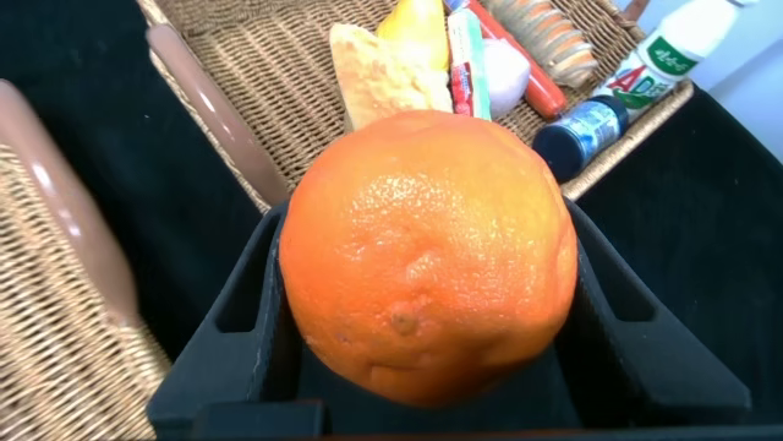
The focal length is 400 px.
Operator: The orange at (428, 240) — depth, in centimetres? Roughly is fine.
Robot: 7 cm
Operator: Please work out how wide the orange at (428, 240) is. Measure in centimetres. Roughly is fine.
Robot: 6 cm
